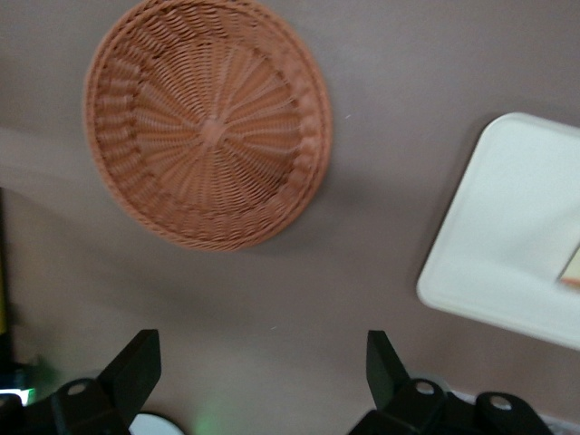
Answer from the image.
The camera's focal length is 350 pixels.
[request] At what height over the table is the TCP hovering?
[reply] 32.0 cm
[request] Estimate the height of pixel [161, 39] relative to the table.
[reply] 2.6 cm
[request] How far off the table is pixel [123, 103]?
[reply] 2.6 cm
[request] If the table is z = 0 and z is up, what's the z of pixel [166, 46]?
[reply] 1.7 cm
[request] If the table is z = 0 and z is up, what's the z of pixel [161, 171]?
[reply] 1.6 cm
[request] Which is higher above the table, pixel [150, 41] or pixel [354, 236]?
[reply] pixel [150, 41]
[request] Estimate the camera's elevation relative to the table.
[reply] 45.6 cm
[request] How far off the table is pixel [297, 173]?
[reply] 2.6 cm
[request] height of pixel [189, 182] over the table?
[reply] 1.6 cm
